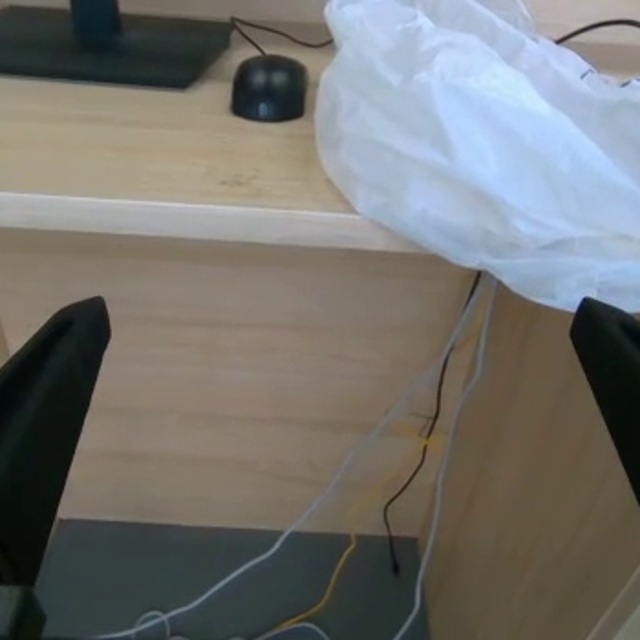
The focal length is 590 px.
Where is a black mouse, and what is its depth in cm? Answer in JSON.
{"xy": [271, 83], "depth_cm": 39.4}
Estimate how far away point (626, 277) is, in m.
0.237
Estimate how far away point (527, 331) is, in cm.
68.4
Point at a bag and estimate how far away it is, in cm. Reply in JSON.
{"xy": [591, 185], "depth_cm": 22.4}
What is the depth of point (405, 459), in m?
1.016
